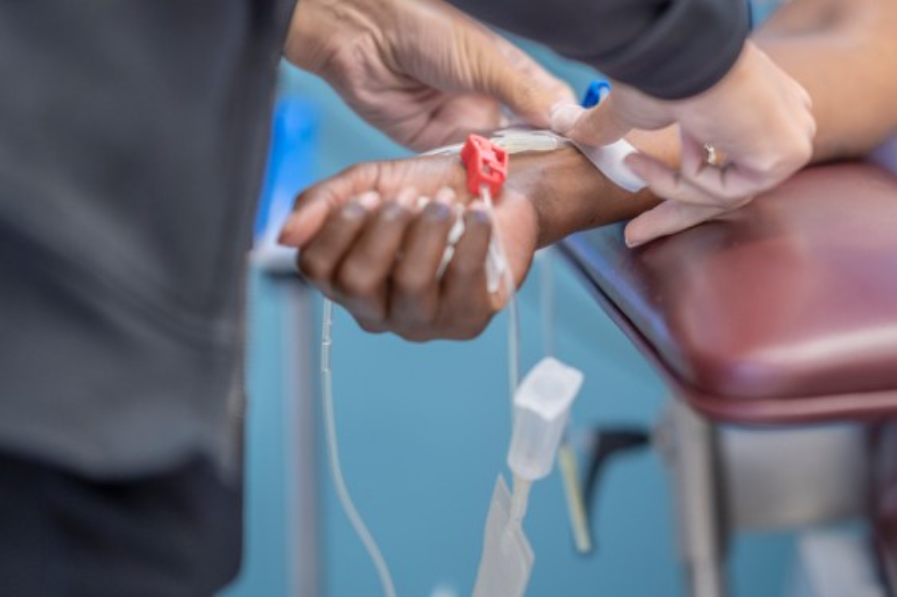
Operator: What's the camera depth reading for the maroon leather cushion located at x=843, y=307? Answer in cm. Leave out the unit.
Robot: 99
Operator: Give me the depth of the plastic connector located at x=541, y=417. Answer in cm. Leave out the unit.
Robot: 110
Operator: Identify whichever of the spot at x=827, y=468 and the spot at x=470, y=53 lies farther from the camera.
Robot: spot at x=827, y=468
